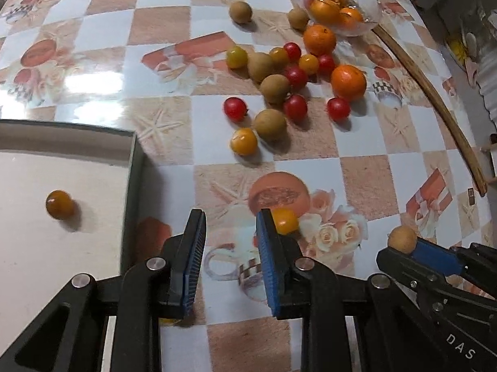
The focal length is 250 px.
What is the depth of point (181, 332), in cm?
15.1
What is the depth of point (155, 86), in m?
0.214
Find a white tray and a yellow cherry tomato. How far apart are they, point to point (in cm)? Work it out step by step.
White tray: at (30, 159), depth ≈ 17.1 cm
Yellow cherry tomato: at (245, 141), depth ≈ 18.9 cm
Gap across the image ≈ 19.0 cm
Depth gap = 18.9 - 17.1 = 1.8 cm
Total distance = sqrt(gap across the image^2 + depth gap^2) = sqrt(19.0^2 + 1.8^2) = 19.1 cm
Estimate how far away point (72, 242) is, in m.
0.156
